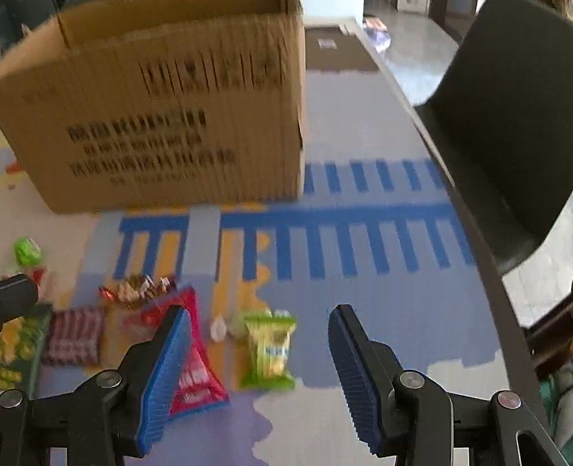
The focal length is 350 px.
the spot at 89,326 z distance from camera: 7.9 inches
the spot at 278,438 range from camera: 6.7 inches
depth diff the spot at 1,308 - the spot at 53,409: 1.5 inches
